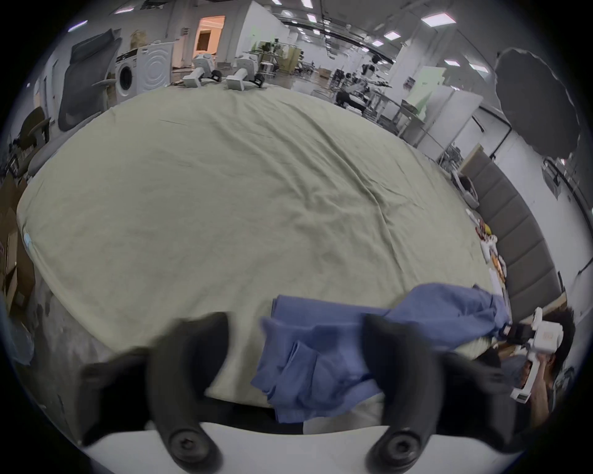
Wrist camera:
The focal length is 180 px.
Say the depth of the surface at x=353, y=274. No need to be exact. 8 inches
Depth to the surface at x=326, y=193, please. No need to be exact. 10 inches
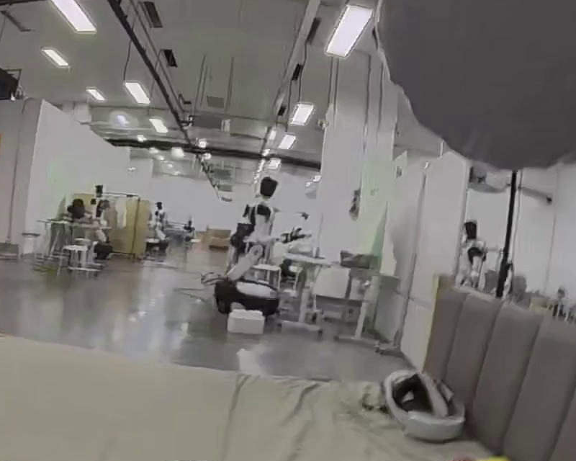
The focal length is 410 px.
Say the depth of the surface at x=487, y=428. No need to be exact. 34 inches
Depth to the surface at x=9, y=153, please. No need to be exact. 248 inches
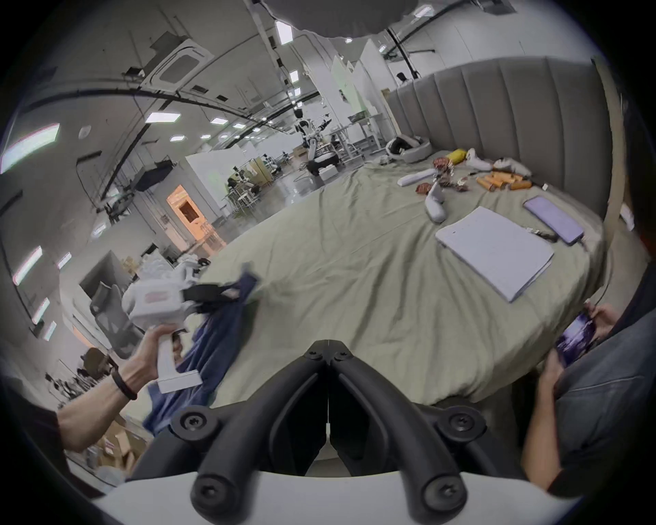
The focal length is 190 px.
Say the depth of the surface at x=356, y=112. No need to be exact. 128 inches
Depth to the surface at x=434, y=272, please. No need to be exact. 13 inches
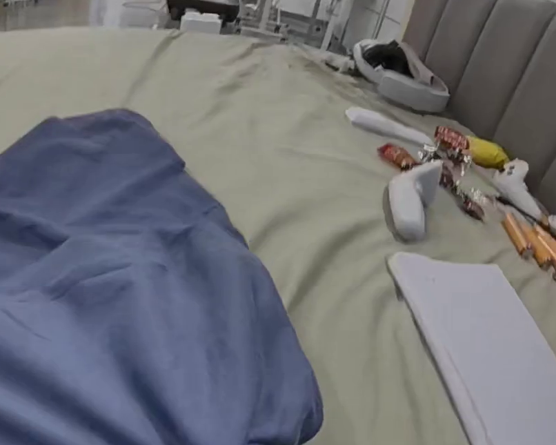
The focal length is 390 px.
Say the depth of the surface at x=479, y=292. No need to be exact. 14 inches
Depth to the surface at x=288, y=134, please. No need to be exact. 20 inches
